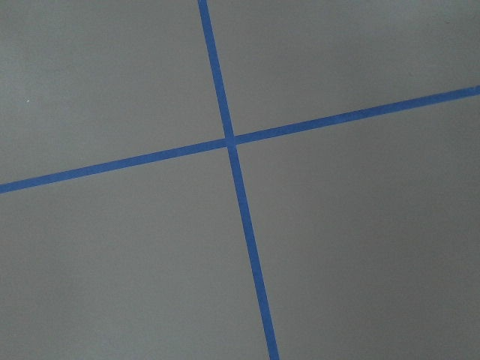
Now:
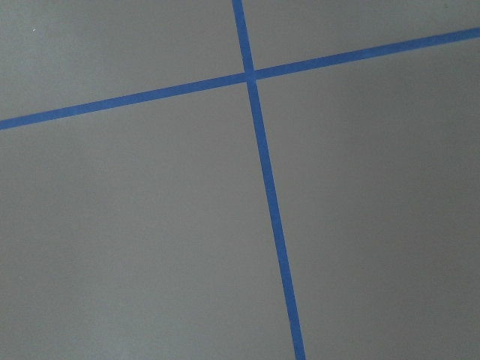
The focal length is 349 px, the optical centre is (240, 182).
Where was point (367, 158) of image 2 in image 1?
[342, 217]
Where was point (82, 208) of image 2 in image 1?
[74, 268]
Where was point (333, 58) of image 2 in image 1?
[307, 123]
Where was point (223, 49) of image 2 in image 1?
[205, 116]
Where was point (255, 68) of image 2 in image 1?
[235, 134]
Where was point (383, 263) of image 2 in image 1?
[361, 317]
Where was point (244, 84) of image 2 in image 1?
[225, 148]
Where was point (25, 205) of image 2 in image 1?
[19, 266]
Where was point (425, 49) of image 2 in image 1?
[392, 114]
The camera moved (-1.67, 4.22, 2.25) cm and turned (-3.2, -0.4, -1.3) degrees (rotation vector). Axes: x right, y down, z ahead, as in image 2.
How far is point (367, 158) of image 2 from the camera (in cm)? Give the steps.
Same point in image 1: (342, 217)
Lens distortion: small
Without the rotation = (342, 217) rotated by (3.2, 0.4, 1.3) degrees = (344, 200)
Parallax in y = 200 - 158 = 42 px
Pixels from centre = 200 - 182 = 18 px
Depth = (focal length * move down - pixels from centre * move ahead) / parallax = (349 * 4.22 - 18 * 2.25) / 42 = (1472.78 - 40.5) / 42 = 1432.28 / 42 = 34.1 cm
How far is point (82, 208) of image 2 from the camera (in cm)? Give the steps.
Same point in image 1: (74, 268)
Lens distortion: small
Without the rotation = (74, 268) rotated by (3.2, 0.4, 1.3) degrees = (77, 244)
Parallax in y = 244 - 208 = 36 px
Pixels from centre = 244 - 182 = 62 px
Depth = (focal length * move down - pixels from centre * move ahead) / parallax = (349 * 4.22 - 62 * 2.25) / 36 = (1472.78 - 139.5) / 36 = 1333.28 / 36 = 37.0 cm
